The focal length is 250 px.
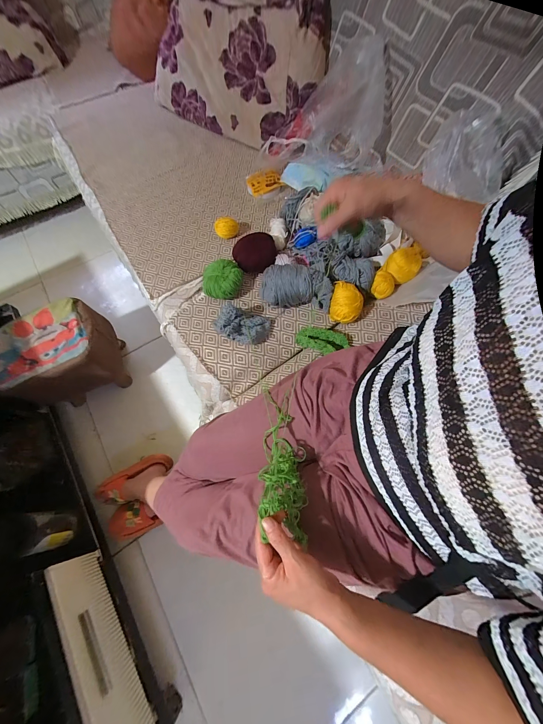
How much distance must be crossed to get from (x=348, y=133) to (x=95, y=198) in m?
0.747

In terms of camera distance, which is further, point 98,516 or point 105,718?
point 98,516

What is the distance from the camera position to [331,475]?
1.261ft

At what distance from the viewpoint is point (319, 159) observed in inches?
27.98

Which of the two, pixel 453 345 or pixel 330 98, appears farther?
pixel 330 98

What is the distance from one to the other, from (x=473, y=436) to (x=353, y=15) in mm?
1179

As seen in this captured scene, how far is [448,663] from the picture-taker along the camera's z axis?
22.9 cm

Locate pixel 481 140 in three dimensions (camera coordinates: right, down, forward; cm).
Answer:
(44.7, -47.0, 53.9)

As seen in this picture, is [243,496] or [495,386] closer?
[495,386]

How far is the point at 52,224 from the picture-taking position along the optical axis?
4.138 feet

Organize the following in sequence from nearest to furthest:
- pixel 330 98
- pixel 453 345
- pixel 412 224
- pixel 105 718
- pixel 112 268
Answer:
pixel 453 345
pixel 412 224
pixel 105 718
pixel 330 98
pixel 112 268

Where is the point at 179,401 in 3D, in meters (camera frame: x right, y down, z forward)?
(-0.321, 0.137, 0.889)

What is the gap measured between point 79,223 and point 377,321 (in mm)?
1564

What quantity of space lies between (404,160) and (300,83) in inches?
16.55

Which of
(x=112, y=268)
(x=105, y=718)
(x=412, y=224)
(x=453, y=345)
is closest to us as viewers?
(x=453, y=345)

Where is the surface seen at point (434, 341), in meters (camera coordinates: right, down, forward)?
(0.168, -0.021, 0.263)

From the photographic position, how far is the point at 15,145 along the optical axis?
990 mm

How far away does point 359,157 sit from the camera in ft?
2.215

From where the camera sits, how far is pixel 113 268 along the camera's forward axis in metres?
1.139

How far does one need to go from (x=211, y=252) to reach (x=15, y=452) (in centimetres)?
77.4

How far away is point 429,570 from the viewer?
313 mm

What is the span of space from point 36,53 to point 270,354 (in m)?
1.733

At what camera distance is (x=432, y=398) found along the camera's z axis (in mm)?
250
